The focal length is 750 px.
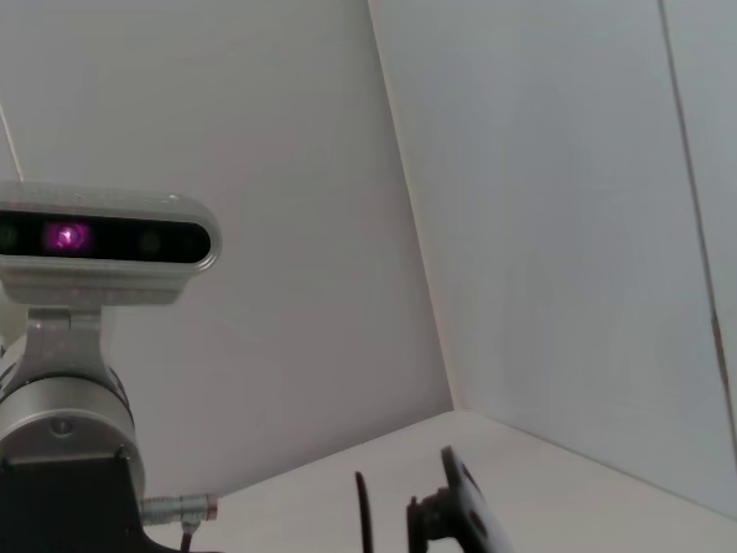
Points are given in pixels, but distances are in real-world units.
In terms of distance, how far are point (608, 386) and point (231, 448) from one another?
1.226ft

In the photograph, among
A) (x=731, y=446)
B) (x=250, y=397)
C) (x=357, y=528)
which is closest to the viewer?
(x=731, y=446)

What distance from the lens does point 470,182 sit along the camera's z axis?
2.230 ft

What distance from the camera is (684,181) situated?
1.507 feet

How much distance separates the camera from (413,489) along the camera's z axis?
0.660 meters

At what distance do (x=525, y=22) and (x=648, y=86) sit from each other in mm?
124

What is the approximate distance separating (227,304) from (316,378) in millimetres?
122

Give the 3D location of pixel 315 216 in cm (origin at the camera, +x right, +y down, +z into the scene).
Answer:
(-5.4, -6.1, 75.5)

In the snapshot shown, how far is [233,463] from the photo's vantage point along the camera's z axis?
752mm

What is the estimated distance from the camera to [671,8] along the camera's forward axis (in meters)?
0.432

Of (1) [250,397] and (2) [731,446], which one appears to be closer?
(2) [731,446]

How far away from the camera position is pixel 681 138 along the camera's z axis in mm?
452

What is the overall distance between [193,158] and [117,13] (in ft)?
0.456

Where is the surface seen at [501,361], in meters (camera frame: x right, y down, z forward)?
(0.128, 0.082, 0.724)

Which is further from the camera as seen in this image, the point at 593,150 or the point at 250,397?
the point at 250,397

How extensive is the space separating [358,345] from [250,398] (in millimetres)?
124

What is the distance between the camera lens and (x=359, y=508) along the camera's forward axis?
644mm

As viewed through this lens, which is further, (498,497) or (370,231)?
(370,231)

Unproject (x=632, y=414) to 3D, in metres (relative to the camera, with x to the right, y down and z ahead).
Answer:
(0.201, 0.105, 0.574)

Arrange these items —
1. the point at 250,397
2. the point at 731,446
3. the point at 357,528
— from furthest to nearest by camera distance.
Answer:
the point at 250,397 > the point at 357,528 > the point at 731,446

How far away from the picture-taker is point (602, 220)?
53.6cm

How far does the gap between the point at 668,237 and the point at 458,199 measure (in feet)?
0.822

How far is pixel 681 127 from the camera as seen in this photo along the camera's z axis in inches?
17.69
